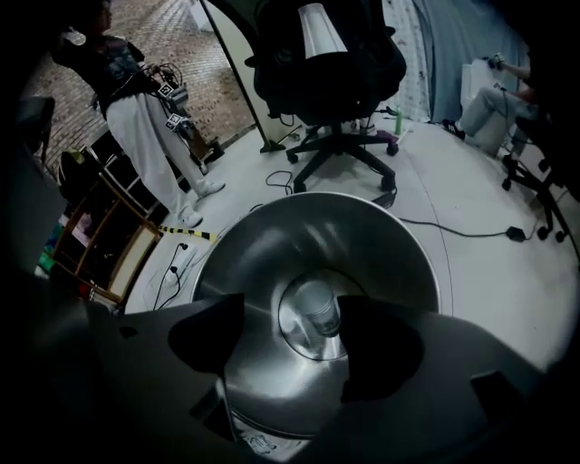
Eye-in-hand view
Not the pixel distance, the real one: how far is the spot at (209, 130) from the spot at (218, 230)? Use inches. 89
How far away from the viewer does the spot at (322, 312) sit? Use inches. 8
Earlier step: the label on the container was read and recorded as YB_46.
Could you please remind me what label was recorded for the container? The recorded label was YB_46.
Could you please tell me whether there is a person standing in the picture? Yes, on the left.
How far back from the lens is the spot at (266, 142)? Use inches. 42
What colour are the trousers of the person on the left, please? The trousers are white.
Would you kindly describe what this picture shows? A wrist or gripper camera looks down into a shiny metal container with a clear, cup-like object inside, in a room with a black wheeled chair, a person standing on the left and another seated on the right.
Next, the distance between the spot at (399, 162) and the spot at (322, 312). Use inches. 33
